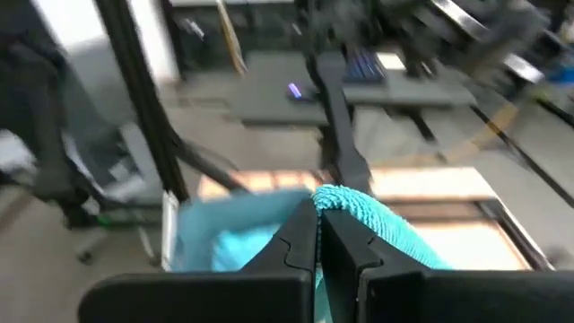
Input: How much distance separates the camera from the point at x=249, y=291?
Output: 0.035 m.
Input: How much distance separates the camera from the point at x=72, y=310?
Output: 1.416 m.
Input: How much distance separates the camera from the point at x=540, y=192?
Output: 1.991 m.
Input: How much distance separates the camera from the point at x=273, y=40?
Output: 3.227 m.
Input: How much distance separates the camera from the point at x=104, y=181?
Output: 1.251 m.
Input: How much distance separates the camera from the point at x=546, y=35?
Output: 0.222 m.
